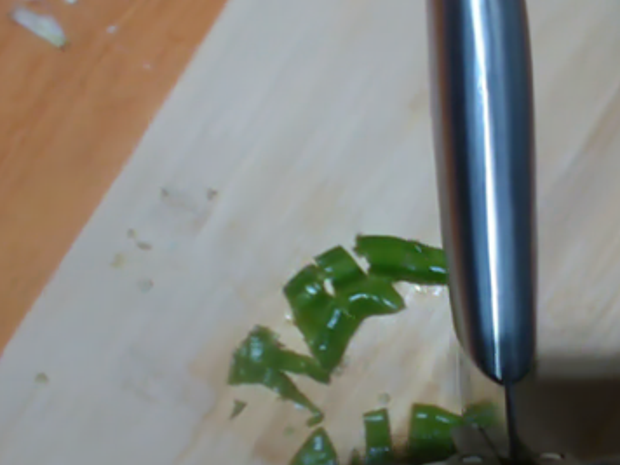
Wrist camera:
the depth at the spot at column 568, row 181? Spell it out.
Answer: twenty-seven centimetres
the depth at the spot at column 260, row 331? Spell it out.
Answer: twenty-seven centimetres
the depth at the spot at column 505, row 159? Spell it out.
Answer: fifteen centimetres
